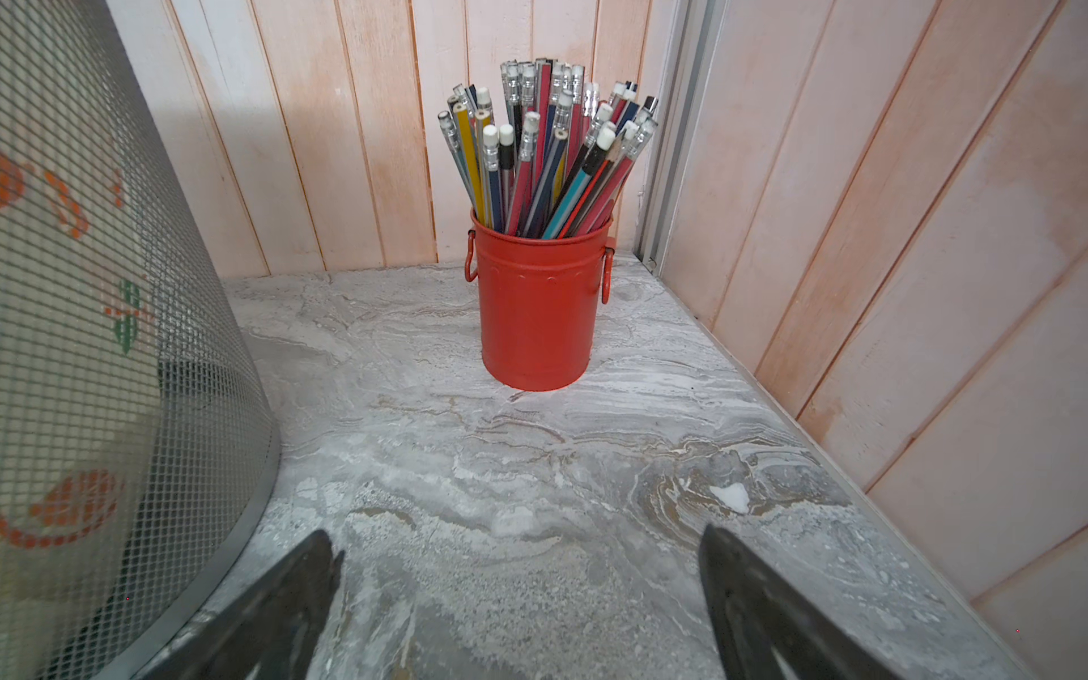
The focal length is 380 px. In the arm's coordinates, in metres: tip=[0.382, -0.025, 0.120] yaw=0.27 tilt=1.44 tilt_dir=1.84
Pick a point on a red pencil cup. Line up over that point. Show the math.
Red pencil cup: at (535, 313)
Spot straight below the gripper: below the picture
Offset right in the picture ≈ 0.005 m
Offset up in the picture ≈ 0.170 m
Picture right, in the arm's axes = (cos(yaw), sin(yaw)) = (cos(0.27), sin(0.27)) = (0.964, 0.267)
Picture up, in the arm's axes = (-sin(yaw), cos(yaw)) = (-0.267, 0.964)
Move = offset right × picture right + offset up × picture up = 0.005 × (0.964, 0.267) + 0.170 × (-0.267, 0.964) = (-0.041, 0.165) m
Goal = tip + move = (0.382, -0.025) + (-0.041, 0.165) = (0.341, 0.140) m
Distance to move = √((-0.041)² + 0.165²) = 0.170 m
Lined up to begin with (within 0.02 m)? 0.170 ≥ 0.02, so no
